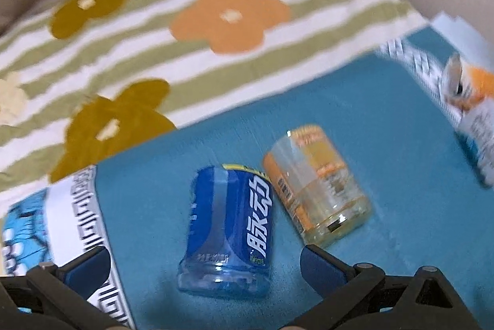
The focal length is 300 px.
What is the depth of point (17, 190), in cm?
52.6
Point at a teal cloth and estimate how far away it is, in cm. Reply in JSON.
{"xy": [391, 127], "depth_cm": 26.0}
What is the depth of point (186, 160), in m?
0.28
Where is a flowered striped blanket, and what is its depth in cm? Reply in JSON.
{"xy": [132, 35], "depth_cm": 65.3}
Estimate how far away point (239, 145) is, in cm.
27.6
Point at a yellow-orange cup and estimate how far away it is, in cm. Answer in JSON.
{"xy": [319, 189], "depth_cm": 18.8}
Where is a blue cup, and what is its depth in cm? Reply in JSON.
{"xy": [229, 233], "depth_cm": 18.1}
